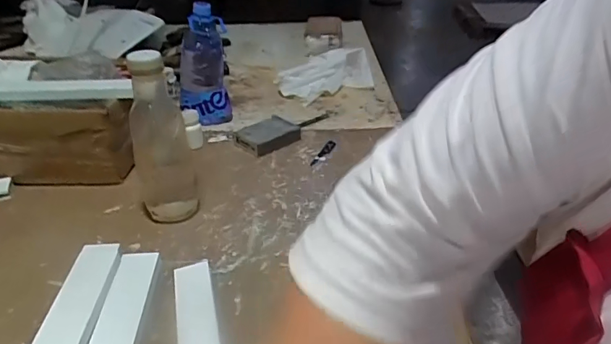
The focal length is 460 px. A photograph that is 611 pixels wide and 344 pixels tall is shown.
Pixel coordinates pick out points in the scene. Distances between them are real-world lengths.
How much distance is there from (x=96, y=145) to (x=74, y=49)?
710 millimetres

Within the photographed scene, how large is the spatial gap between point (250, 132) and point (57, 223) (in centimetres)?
33.9

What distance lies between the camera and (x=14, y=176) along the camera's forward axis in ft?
2.412

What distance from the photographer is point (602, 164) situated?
19.9 centimetres

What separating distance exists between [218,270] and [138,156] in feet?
0.651

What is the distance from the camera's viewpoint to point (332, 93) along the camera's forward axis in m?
1.047

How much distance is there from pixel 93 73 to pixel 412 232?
0.717m

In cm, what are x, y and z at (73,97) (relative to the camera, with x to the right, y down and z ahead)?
(-36.2, -11.6, 71.7)

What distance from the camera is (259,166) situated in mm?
770

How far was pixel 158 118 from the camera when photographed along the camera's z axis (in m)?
0.595

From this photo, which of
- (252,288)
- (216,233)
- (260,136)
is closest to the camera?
(252,288)

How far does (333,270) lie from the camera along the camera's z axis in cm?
24.2

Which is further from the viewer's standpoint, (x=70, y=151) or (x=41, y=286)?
(x=70, y=151)

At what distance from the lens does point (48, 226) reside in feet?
2.106

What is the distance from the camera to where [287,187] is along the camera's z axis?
71.1 cm

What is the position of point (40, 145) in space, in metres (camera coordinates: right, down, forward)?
(-0.405, -0.041, 0.703)

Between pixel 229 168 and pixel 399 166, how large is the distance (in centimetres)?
55.0

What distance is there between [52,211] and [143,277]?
0.873 feet

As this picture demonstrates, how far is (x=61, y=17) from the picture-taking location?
48.98 inches

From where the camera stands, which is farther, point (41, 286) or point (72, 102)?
point (72, 102)

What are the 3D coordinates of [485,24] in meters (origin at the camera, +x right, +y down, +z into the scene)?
(0.904, -0.742, 2.313)

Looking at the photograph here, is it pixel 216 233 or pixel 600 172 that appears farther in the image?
pixel 216 233

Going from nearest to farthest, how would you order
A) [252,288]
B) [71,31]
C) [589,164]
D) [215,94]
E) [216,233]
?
[589,164], [252,288], [216,233], [215,94], [71,31]
